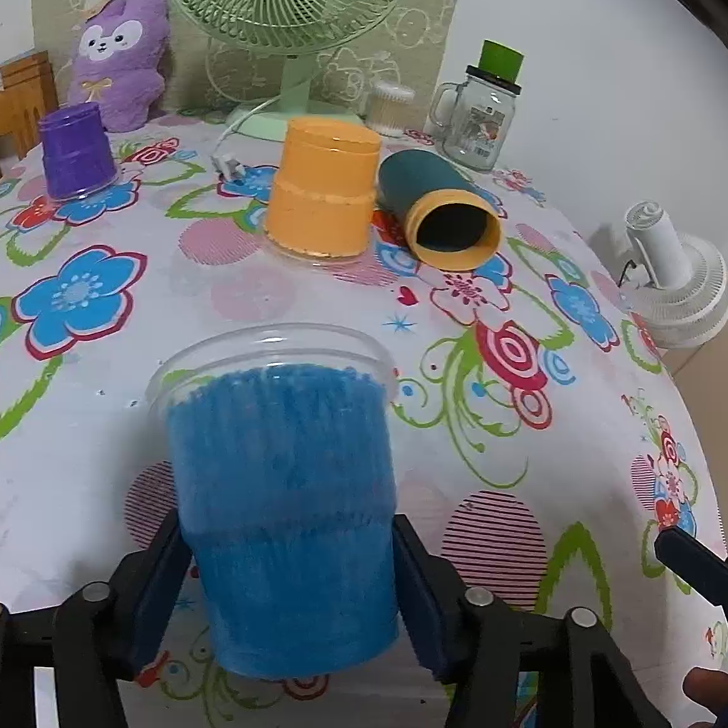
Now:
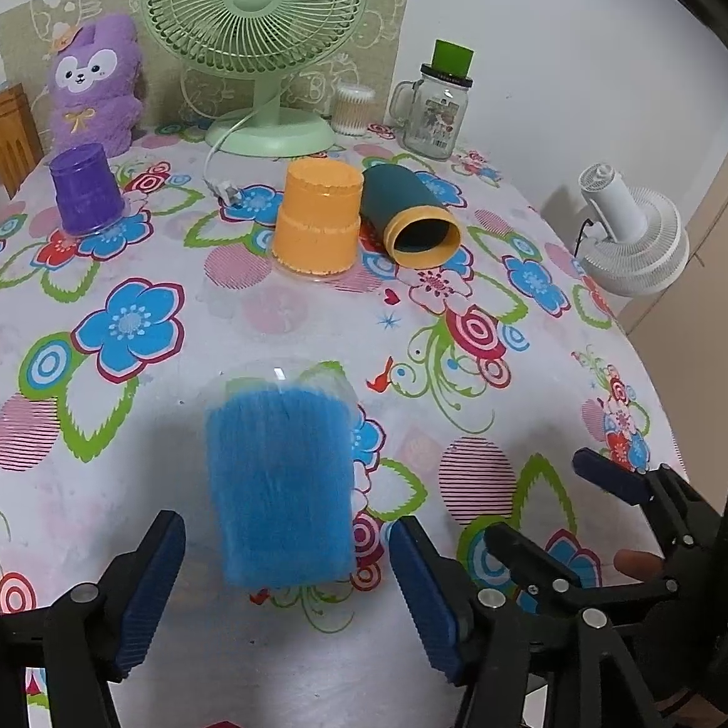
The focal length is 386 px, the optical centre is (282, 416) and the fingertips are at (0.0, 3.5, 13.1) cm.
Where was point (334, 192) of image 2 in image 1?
[342, 148]
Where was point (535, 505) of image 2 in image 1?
[567, 594]
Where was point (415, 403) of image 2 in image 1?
[422, 436]
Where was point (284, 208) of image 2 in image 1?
[280, 171]
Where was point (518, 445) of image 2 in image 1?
[554, 508]
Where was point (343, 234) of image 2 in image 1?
[350, 205]
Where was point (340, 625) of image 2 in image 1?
out of view
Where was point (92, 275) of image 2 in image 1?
[58, 240]
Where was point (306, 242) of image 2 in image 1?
[302, 212]
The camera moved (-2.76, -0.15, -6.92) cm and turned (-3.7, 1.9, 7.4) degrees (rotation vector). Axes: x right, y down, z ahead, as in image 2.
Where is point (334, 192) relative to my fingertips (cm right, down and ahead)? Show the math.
In image 1: (342, 148)
Lens distortion: too large to triangulate
Estimated depth ≈ 22.1 cm
Right of the camera ≈ 3.4 cm
Down from the camera ≈ -14.7 cm
Offset = (right, down, depth) − fingertips = (3.4, -14.7, 22.1) − (0.0, 3.5, 13.1) = (3.4, -18.2, 9.0) cm
If I closed now, would that point be between the fingertips? no
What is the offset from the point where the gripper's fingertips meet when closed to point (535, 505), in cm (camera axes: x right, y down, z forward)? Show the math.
In image 1: (567, 594)
Lens distortion: too large to triangulate
Estimated depth ≈ 20.6 cm
Right of the camera ≈ 16.4 cm
Down from the camera ≈ 5.8 cm
Offset = (right, down, depth) − fingertips = (16.4, 5.8, 20.6) − (0.0, 3.5, 13.1) = (16.4, 2.3, 7.5) cm
If I closed now, would that point be between the fingertips? no
